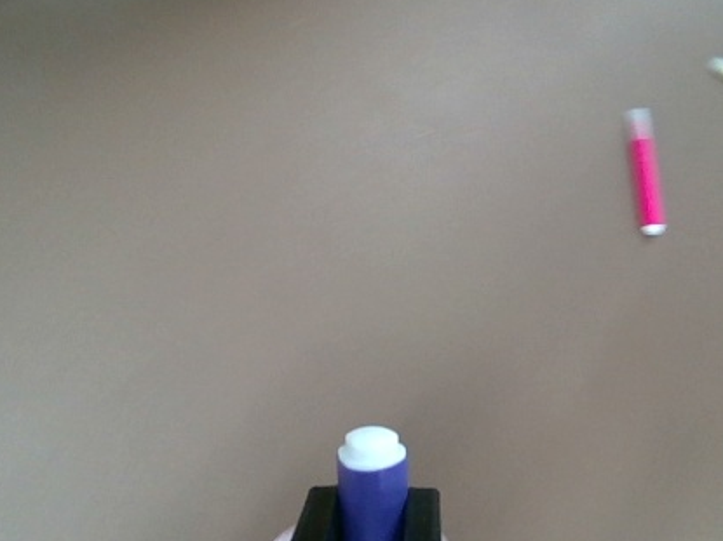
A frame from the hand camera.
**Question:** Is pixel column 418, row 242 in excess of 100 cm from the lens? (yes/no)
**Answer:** No

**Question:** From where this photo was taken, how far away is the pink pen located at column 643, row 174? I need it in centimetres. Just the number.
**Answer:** 59.9

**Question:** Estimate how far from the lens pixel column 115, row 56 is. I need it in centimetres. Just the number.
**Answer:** 47.0

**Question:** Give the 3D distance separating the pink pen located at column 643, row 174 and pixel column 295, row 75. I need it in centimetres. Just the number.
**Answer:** 32.4

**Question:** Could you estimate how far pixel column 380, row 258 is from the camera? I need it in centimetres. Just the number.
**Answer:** 48.6

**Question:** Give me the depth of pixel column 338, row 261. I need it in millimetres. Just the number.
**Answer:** 473

